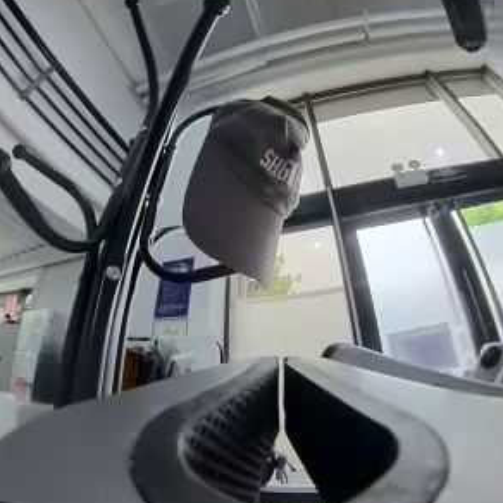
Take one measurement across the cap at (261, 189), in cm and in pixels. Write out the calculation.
Real size ~ 11.5 cm
Opposite edges: (193, 166), (299, 203)
Apparent size = sqrt((299 - 193)**2 + (203 - 166)**2) = 112 px
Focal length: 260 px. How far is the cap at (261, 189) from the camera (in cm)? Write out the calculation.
Distance = focal length * real size / apparent size = 260 * 11.5 / 112 = 26.7 cm
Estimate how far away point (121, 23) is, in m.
2.613
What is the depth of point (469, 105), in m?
2.572
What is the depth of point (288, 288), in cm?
191.1
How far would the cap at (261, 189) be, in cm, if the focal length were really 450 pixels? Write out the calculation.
Distance = focal length * real size / apparent size = 450 * 11.5 / 112 = 46.2 cm
